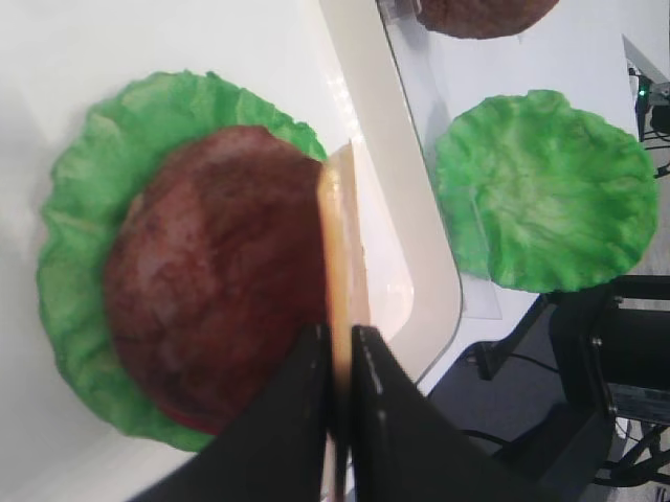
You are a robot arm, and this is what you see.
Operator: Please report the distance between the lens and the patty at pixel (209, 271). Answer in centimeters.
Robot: 14.3 cm
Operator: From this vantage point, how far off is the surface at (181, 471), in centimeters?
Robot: 6.5 cm
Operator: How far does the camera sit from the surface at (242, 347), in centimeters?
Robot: 15.0 cm
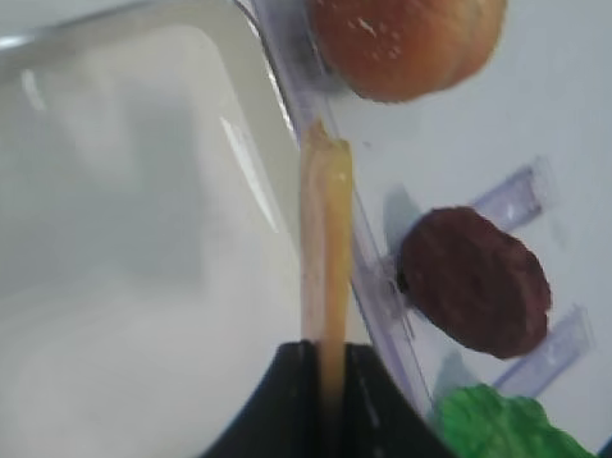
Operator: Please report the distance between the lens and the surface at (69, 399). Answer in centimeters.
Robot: 27.1 cm
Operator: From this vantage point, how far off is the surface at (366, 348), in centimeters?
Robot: 11.5 cm
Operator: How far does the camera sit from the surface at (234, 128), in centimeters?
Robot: 30.2 cm
